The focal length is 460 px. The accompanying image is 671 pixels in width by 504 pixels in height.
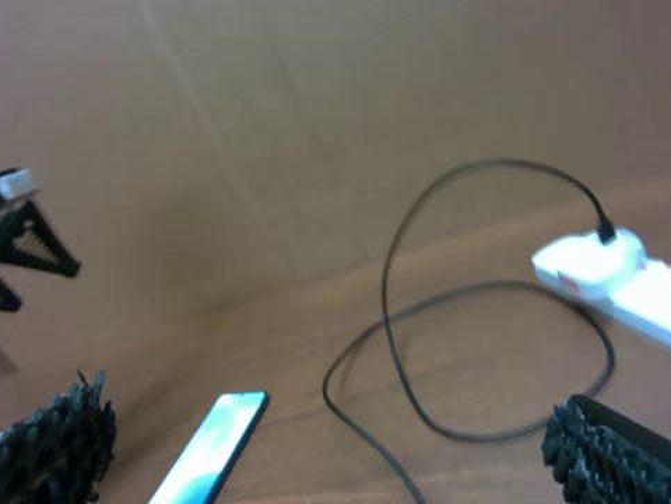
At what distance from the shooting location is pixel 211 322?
2.489ft

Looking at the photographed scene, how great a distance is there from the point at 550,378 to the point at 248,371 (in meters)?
0.36

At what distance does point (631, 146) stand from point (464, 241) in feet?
0.77

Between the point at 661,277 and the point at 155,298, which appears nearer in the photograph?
the point at 661,277

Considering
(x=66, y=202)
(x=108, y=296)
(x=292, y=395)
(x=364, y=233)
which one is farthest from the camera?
(x=108, y=296)

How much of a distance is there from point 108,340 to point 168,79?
524mm

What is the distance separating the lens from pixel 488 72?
550mm

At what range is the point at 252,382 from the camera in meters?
0.56

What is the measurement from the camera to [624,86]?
530mm

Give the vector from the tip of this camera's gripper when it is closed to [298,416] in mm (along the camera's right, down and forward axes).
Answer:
(-39, 134, 371)

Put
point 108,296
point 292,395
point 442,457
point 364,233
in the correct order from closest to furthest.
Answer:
point 442,457
point 292,395
point 364,233
point 108,296

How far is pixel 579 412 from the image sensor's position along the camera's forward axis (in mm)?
88

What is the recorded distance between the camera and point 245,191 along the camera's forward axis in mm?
683

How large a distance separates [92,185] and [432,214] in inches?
21.08

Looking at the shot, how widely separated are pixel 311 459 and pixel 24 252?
317 millimetres

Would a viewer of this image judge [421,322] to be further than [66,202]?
No

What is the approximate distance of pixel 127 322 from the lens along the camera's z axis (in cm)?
84.7

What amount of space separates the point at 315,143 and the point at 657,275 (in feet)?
1.41

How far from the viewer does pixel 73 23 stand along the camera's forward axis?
0.62 metres

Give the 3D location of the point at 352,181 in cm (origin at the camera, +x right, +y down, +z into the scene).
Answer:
(2.5, -10.0, 64.5)

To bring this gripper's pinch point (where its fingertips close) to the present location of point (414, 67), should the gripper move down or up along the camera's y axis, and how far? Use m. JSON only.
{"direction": "up", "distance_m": 0.265}

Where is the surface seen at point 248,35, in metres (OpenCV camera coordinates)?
(-0.113, -0.279, 0.583)

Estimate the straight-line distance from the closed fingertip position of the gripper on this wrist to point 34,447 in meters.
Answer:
0.05

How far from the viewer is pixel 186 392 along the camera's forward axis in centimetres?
60.4

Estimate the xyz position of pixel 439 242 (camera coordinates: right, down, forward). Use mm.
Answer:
(150, -13, 651)

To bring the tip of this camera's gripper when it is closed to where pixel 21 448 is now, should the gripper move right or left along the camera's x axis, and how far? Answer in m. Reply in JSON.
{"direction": "left", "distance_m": 0.049}

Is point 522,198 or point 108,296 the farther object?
point 108,296
